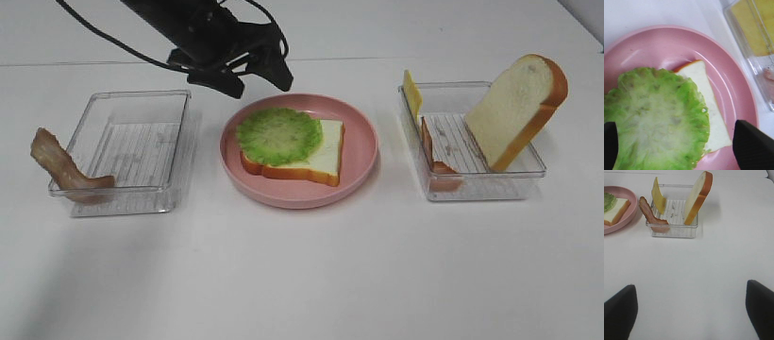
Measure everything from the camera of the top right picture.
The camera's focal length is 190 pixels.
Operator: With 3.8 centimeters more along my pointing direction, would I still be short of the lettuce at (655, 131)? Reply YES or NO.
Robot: YES
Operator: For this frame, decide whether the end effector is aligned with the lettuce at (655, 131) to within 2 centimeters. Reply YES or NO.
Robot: NO
